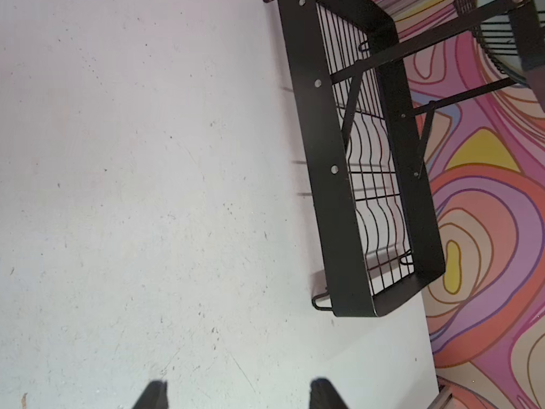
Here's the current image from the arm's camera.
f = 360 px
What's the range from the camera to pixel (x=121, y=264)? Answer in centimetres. I'd say 25.5 cm.
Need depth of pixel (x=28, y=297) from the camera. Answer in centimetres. I'd estimate 20.6 cm.
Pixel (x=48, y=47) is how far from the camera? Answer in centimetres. It's about 23.8 cm away.
